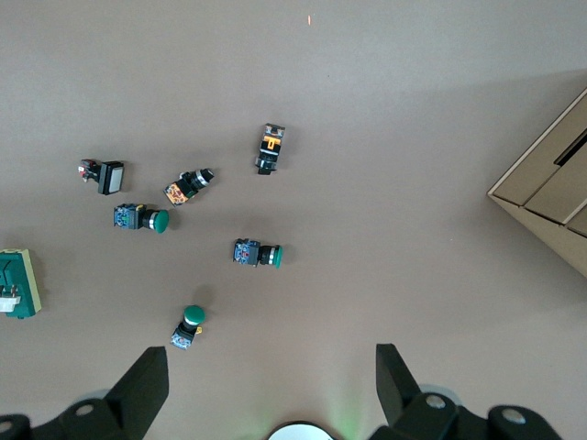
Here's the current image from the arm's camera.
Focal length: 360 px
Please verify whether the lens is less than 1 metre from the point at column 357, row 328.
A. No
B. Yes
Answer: B
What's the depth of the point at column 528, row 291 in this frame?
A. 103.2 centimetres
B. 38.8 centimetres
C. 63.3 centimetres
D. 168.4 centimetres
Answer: C
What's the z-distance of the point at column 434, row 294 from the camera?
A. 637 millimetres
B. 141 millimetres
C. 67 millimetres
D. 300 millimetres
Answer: A
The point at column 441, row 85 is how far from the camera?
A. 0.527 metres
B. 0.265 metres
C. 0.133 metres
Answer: A
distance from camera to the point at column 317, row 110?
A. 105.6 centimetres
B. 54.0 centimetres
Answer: B
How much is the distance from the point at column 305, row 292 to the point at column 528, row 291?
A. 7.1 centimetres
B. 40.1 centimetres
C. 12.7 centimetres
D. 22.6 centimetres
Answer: B
